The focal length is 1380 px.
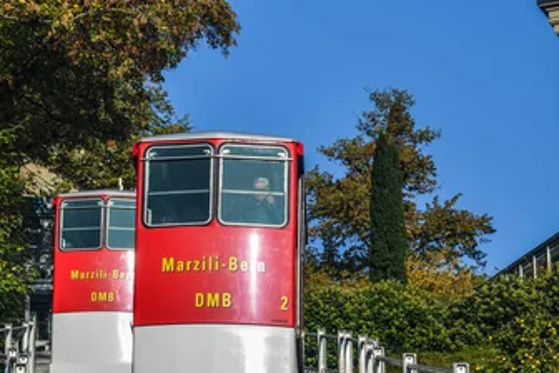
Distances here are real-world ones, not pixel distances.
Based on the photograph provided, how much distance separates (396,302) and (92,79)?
1077 centimetres

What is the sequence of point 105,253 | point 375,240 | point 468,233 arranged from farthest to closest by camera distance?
1. point 468,233
2. point 375,240
3. point 105,253

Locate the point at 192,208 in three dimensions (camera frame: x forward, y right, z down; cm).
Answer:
(1596, -101, 26)

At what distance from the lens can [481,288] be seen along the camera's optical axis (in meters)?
36.0

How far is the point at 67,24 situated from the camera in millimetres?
25565

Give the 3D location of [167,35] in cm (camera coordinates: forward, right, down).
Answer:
(2996, -244, -327)

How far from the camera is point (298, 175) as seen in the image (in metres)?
16.1

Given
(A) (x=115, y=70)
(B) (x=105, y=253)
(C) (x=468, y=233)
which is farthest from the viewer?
(C) (x=468, y=233)

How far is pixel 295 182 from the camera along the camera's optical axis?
1599cm

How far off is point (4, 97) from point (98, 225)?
7984mm

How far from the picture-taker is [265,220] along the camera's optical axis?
16.0 meters

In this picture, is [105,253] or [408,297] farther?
[408,297]

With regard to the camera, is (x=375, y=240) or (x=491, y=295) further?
(x=375, y=240)

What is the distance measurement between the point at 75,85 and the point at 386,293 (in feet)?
35.6

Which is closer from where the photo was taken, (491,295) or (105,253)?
(105,253)

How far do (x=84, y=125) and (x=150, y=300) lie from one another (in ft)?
58.3

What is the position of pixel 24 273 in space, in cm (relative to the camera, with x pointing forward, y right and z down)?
(3005, -561, 192)

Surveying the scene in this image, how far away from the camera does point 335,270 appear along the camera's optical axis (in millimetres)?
55936

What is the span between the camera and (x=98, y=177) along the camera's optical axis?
34610 mm

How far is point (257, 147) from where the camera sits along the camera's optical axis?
1597 cm

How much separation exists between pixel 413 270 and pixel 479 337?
16.6 metres

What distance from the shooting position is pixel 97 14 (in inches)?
1086

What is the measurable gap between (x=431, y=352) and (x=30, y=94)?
39.2 ft
